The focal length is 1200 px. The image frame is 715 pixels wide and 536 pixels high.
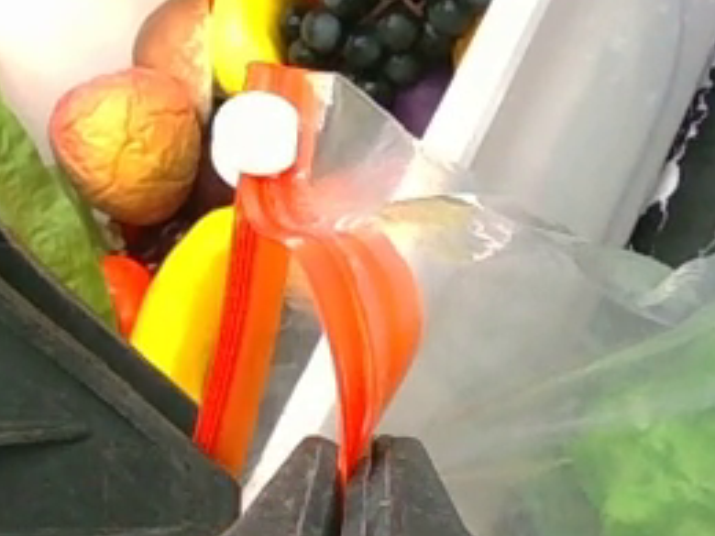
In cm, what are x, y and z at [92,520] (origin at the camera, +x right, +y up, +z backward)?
(-4.9, -4.7, -22.2)

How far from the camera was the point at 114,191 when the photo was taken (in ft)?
1.683

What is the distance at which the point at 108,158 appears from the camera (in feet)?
1.676

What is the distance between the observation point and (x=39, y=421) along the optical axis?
221 millimetres

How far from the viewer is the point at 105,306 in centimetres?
49.7

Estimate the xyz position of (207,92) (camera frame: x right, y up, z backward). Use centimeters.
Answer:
(-6.7, 7.9, -54.8)

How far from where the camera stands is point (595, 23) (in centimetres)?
38.9

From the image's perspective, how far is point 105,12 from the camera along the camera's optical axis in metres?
0.584

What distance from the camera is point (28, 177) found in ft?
1.581

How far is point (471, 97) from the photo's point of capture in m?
0.344

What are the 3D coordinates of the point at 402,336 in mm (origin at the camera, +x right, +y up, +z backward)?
(6, -8, -141)

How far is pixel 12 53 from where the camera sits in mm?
557
